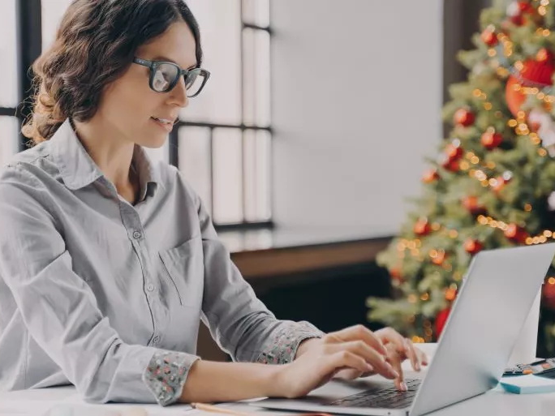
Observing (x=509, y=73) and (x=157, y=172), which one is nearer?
(x=157, y=172)

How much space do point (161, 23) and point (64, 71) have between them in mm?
191

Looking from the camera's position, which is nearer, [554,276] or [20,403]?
[20,403]

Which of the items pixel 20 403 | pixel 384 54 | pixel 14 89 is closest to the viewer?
pixel 20 403

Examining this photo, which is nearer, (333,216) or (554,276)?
(554,276)

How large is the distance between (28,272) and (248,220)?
9.94ft

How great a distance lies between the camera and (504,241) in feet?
9.96

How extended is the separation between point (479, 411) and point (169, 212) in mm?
674

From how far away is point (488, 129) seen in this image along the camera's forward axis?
10.4 ft

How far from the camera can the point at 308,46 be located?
4230 mm

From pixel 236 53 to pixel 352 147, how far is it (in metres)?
0.71

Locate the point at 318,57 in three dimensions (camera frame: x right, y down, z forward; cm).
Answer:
(20, -73, 421)

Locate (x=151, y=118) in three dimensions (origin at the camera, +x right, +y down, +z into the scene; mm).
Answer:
(-203, -144, 1395)

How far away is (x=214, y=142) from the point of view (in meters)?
4.00

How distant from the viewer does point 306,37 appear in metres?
4.23

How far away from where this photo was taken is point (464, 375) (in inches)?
42.9

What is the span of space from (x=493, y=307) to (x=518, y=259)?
7 centimetres

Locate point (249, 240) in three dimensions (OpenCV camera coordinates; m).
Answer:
(-0.12, 0.13, 3.57)

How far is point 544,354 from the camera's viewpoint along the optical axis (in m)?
3.06

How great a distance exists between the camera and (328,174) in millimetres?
4224

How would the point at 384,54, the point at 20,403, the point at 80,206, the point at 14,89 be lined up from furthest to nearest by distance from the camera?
the point at 384,54 → the point at 14,89 → the point at 80,206 → the point at 20,403

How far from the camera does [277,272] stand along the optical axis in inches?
129

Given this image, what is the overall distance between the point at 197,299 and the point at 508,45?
2101 mm
